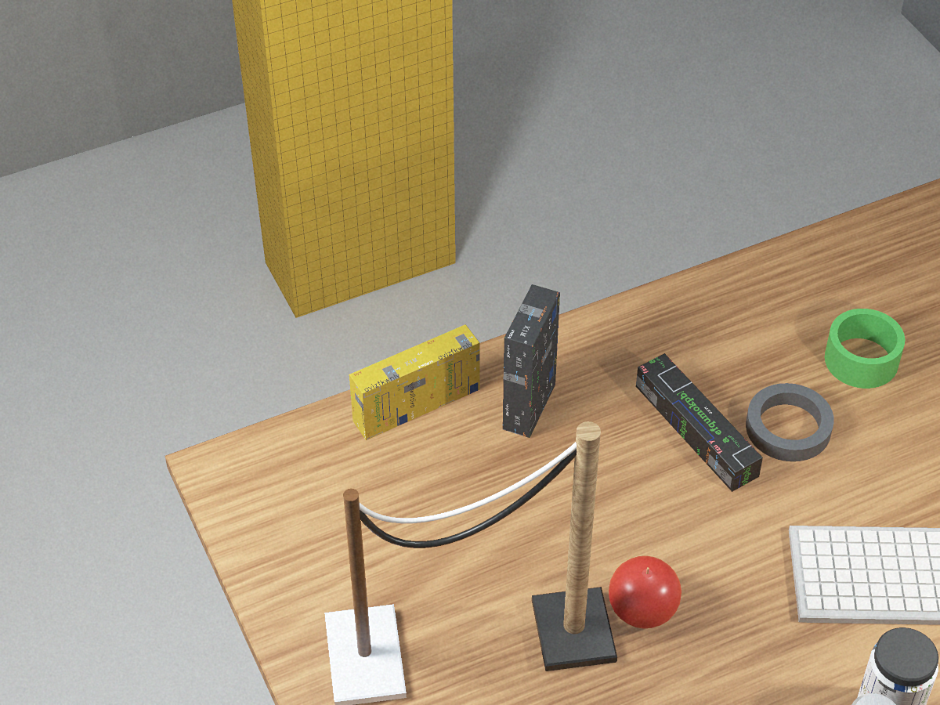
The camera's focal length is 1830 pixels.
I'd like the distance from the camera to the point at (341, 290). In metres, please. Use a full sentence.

In camera coordinates, the point at (341, 290) has a depth of 3.70 meters.

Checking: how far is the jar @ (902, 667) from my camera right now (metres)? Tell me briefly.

Measured from the camera, the jar @ (902, 667) is 1.93 meters away.

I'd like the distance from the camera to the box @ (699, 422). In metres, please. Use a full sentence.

The distance between the camera and the box @ (699, 422) comes out to 2.27 meters.

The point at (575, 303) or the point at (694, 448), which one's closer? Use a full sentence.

The nearer to the camera, of the point at (694, 448) and the point at (575, 303), is the point at (694, 448).

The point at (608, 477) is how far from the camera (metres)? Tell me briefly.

The depth of the point at (608, 477) is 2.26 meters.

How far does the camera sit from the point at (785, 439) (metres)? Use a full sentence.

The z-distance from the camera to the point at (785, 439) is 2.27 meters.

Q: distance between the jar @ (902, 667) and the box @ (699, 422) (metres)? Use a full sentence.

A straight line from the jar @ (902, 667) to the box @ (699, 422) would be 0.45 meters long.

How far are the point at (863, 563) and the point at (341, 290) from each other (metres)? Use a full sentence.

The point at (863, 563) and the point at (341, 290) sit about 1.74 meters from each other.

